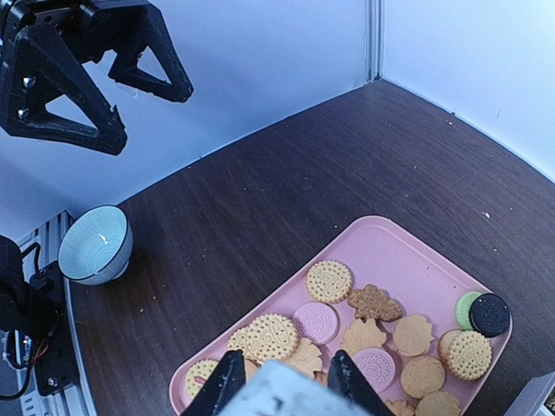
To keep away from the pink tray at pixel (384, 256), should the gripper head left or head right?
left
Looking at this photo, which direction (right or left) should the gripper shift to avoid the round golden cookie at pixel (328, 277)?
left
